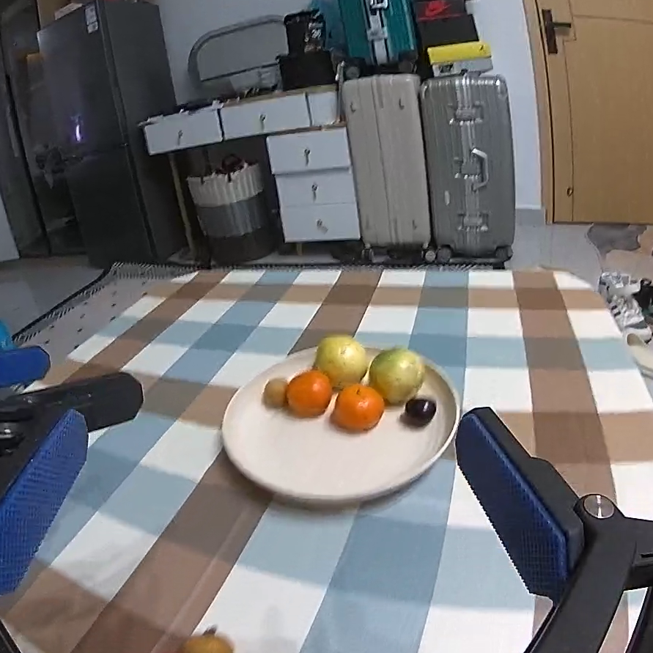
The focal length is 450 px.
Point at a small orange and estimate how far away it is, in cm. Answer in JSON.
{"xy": [358, 409], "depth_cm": 35.6}
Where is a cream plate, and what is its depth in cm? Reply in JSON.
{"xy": [301, 459], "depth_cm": 34.8}
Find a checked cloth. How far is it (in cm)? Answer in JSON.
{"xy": [387, 614], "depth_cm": 20.9}
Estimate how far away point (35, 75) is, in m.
2.273
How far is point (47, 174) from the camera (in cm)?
258.3
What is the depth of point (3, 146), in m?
2.612
